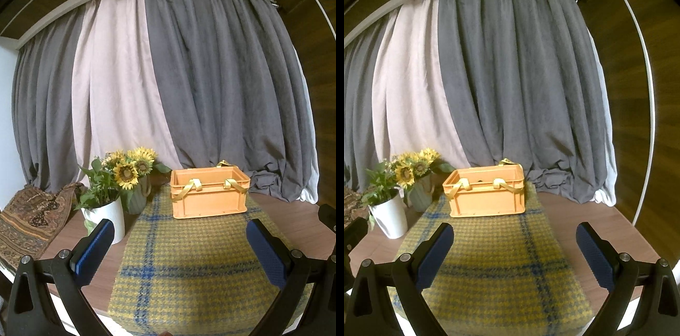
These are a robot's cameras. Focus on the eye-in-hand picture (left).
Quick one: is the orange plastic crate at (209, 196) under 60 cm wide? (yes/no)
yes
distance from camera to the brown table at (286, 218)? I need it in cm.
I'd estimate 50.5 cm.
